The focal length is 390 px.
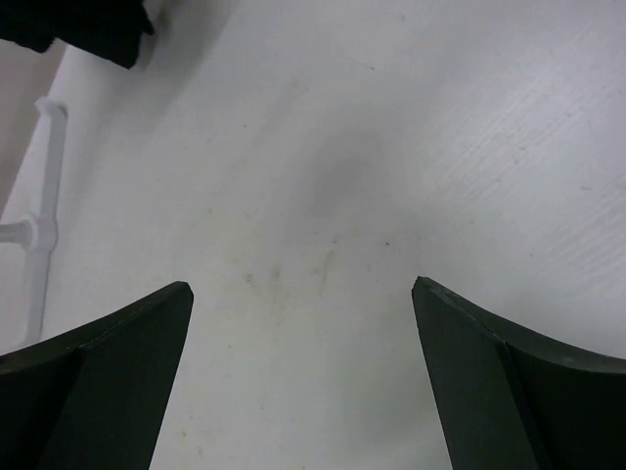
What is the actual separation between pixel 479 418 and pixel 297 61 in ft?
0.946

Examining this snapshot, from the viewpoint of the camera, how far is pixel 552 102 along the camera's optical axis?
8.52 inches

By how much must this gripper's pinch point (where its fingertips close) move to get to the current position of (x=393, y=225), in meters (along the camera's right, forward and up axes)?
(0.060, 0.121, 0.028)

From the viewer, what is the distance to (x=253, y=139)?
0.334m

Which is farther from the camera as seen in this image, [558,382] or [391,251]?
[391,251]

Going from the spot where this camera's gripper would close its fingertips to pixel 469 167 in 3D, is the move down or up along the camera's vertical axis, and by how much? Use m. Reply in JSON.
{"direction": "up", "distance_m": 0.063}

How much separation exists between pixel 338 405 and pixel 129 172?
1.098ft

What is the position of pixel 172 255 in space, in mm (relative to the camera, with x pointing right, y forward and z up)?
(-147, 400, -18)

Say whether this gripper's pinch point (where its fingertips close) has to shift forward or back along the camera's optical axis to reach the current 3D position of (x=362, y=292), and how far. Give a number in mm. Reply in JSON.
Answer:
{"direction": "forward", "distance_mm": 136}

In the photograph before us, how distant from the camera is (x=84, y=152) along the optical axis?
485mm

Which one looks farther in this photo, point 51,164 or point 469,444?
point 51,164

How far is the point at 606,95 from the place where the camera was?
0.203 meters

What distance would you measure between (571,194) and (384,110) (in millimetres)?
128

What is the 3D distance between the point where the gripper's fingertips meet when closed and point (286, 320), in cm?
18.3

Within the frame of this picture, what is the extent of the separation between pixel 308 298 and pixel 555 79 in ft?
0.717

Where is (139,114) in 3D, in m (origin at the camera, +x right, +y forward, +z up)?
(-0.192, 0.420, 0.135)

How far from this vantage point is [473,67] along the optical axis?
0.779 ft

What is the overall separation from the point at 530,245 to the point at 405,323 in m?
0.095

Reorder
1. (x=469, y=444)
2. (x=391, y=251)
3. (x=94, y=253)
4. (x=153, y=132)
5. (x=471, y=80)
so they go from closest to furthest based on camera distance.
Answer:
(x=469, y=444) < (x=471, y=80) < (x=391, y=251) < (x=153, y=132) < (x=94, y=253)

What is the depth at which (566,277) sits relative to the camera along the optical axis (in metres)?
0.216

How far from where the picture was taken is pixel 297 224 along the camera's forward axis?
31.3cm

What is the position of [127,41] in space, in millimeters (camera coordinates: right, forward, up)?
(-177, 362, 186)

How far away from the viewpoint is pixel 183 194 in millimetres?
386

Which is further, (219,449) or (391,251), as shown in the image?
(219,449)

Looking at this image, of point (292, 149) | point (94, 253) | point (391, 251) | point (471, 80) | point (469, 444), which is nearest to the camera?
point (469, 444)

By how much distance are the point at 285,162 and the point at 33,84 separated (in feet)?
1.553

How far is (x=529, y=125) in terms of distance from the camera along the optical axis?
223 mm
